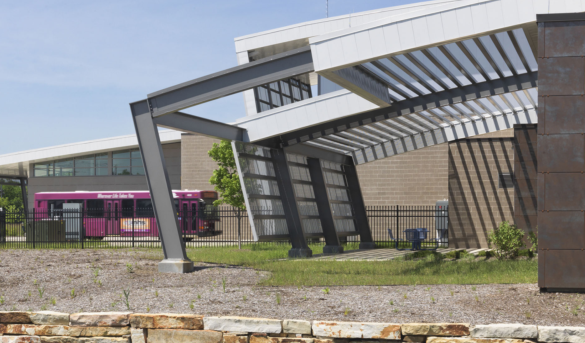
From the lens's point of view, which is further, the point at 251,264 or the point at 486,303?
the point at 251,264

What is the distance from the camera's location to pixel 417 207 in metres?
35.3

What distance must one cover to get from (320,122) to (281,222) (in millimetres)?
4091

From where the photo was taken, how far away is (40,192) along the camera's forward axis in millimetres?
39451

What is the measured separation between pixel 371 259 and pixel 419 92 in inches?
195

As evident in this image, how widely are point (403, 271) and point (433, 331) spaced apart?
7055mm

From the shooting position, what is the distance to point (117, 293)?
11.9m

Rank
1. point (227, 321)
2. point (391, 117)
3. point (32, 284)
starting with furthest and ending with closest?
point (391, 117) → point (32, 284) → point (227, 321)

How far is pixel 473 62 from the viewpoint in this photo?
16.6 meters

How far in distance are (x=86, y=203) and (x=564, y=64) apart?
3098 cm

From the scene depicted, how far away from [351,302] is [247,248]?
54.5 ft

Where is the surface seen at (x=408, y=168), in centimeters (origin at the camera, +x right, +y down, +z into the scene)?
(617, -14, 3592)

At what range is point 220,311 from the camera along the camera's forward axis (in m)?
9.93

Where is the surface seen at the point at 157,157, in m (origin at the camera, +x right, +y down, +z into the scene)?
(-2.98, -0.31, 15.03)

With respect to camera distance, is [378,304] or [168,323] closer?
[168,323]

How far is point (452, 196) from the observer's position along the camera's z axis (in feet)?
94.6

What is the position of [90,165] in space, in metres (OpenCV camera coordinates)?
(-14.34, -0.41, 48.38)

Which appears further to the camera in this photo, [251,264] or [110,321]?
[251,264]

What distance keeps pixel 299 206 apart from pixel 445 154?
50.9 ft

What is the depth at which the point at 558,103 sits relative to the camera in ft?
35.6

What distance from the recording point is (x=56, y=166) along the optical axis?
160 feet

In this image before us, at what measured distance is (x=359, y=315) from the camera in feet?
30.9

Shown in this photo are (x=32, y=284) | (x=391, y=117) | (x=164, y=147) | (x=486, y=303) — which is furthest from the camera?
(x=164, y=147)
